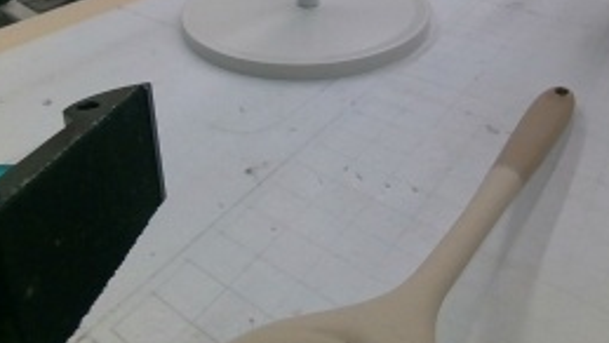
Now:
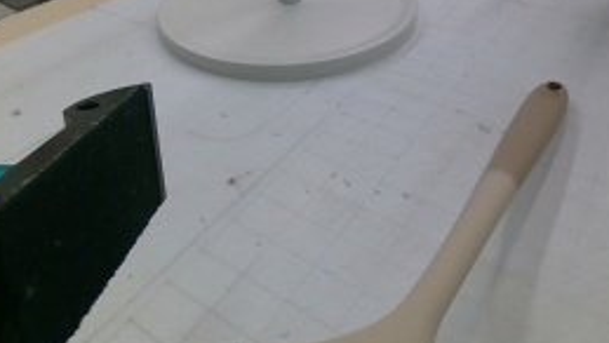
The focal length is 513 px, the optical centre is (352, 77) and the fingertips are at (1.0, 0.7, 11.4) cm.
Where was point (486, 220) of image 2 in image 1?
[490, 213]
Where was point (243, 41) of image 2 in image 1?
[262, 41]
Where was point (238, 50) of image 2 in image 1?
[258, 50]
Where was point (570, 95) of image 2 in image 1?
[576, 100]
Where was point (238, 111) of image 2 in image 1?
[257, 107]
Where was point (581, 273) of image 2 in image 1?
[582, 266]
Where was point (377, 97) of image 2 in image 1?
[390, 97]
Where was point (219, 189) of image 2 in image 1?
[237, 177]
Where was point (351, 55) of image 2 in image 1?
[365, 57]
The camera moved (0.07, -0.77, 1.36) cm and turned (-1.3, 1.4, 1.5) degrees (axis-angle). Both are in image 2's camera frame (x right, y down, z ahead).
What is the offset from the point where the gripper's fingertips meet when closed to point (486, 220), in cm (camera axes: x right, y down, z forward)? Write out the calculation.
In image 1: (490, 213)
Lens distortion: small
With the camera's turn undone = (490, 213) rotated by (1.3, -1.4, -1.5) degrees = (479, 196)
Parallax in y = 196 − 220 = -24 px
Pixels from centre = 196 − 77 = 119 px
Depth = (focal length × move down − pixels from centre × move ahead) / parallax = (513 × (-0.77) − 119 × 1.36) / (-24) = (-395.01 − 161.84) / (-24) = -556.85 / (-24) = 23.2 cm
Right of the camera = (x − centre x) × depth / focal length = (486 − 352) × 23.2 / 513 = 6.1 cm
Down from the camera = (y − centre y) × depth / focal length = (220 − 77) × 23.2 / 513 = 6.5 cm
From the fingertips = (right, down, depth) − fingertips = (6.1, 6.5, 23.2) − (1.0, 0.7, 11.4) = (5.1, 5.8, 11.8) cm
Would the fingertips close on that exact spot? no
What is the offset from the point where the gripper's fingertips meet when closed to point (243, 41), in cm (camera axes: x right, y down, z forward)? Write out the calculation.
In image 1: (262, 41)
Lens distortion: small
With the camera's turn undone = (262, 41) rotated by (1.3, -1.4, -1.5) degrees = (248, 32)
Parallax in y = 32 − 41 = -9 px, too small to triangulate
Estimated depth ≈ 36.6 cm
Right of the camera = (x − centre x) × depth / focal length = (243 − 352) × 36.6 / 513 = -7.8 cm
Down from the camera = (y − centre y) × depth / focal length = (41 − 77) × 36.6 / 513 = -2.6 cm
From the fingertips = (right, down, depth) − fingertips = (-7.8, -2.6, 36.6) − (1.0, 0.7, 11.4) = (-8.8, -3.3, 25.2) cm
Would the fingertips close on that exact spot? no
